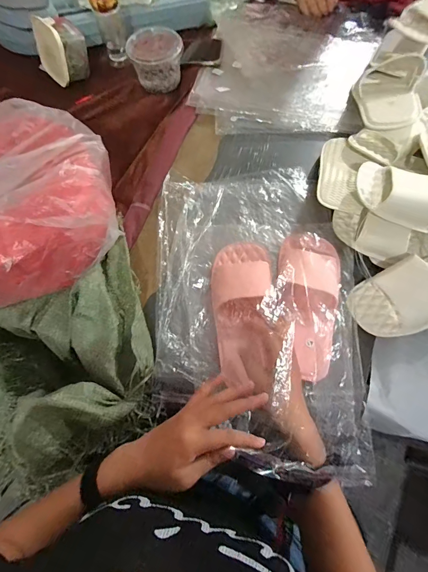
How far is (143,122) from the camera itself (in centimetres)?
64.4

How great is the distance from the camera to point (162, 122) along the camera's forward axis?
0.637m

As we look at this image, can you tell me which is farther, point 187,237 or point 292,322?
point 187,237

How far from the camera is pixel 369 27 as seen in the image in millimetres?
757

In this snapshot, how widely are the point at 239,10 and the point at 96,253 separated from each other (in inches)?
27.10

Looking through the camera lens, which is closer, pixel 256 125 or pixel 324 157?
pixel 324 157

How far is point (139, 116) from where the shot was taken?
0.651m

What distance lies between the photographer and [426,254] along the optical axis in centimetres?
50.4

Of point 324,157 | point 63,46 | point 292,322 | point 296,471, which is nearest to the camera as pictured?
point 296,471

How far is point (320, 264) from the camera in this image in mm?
471

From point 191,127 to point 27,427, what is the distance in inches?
23.04

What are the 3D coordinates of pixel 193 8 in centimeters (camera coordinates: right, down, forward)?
(-4.8, -65.0, 74.0)

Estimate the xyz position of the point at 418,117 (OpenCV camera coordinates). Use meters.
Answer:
(0.347, -0.286, 0.534)

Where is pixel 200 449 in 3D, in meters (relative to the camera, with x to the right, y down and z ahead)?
(-0.013, 0.162, 0.313)

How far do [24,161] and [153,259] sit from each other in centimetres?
23.2

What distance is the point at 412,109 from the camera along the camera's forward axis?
534 mm

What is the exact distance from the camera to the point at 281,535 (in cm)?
39.7

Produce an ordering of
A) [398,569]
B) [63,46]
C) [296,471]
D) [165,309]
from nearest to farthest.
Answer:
[296,471]
[165,309]
[63,46]
[398,569]

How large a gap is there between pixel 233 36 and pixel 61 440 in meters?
0.840

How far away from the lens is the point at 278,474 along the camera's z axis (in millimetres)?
323

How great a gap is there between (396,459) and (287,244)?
0.846 metres

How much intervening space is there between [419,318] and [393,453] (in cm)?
73.4

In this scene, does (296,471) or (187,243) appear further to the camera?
(187,243)
